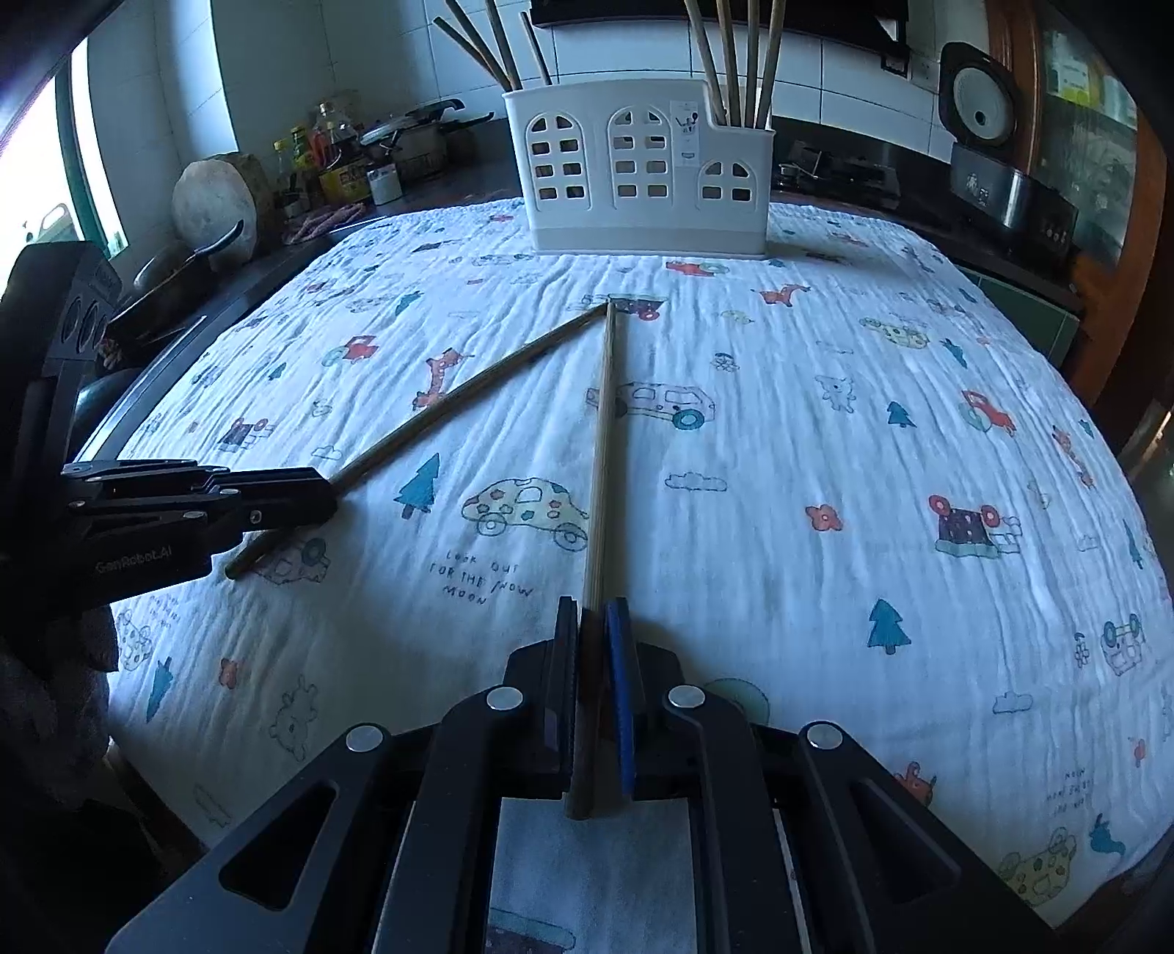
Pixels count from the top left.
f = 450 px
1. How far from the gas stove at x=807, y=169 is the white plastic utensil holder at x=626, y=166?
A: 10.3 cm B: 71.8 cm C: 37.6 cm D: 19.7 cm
B
